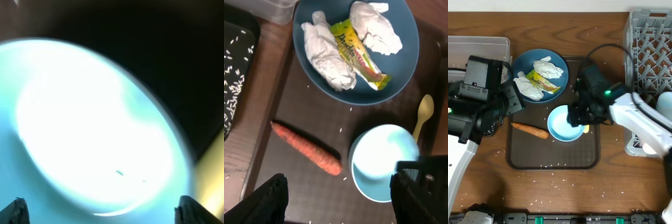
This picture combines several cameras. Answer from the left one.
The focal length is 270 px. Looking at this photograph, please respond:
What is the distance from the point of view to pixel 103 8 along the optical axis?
0.446ft

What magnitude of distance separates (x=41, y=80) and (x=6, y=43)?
0.035m

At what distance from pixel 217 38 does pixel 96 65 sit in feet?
0.184

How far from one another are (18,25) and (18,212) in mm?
111

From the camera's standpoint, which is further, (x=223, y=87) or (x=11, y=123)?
(x=11, y=123)

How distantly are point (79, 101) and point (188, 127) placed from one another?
0.189ft

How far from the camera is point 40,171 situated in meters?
0.164

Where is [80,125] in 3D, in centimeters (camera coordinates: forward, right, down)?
(14.9, -1.8, 0.8)

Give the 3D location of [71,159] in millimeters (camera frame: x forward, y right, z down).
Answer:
(157, -24, 28)

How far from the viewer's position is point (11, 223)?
75 mm

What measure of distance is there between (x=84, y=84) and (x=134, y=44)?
0.032 metres

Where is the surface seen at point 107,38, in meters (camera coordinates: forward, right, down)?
(0.138, -0.003, -0.037)

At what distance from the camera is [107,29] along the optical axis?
0.137 m

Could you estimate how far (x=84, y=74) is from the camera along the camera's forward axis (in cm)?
13.9

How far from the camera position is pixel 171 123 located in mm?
137

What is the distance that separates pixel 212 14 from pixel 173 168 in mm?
74

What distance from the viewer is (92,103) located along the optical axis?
0.470 ft

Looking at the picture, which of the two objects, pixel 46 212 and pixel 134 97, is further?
pixel 46 212

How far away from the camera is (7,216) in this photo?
0.075 m

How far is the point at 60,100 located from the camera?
14.8 centimetres
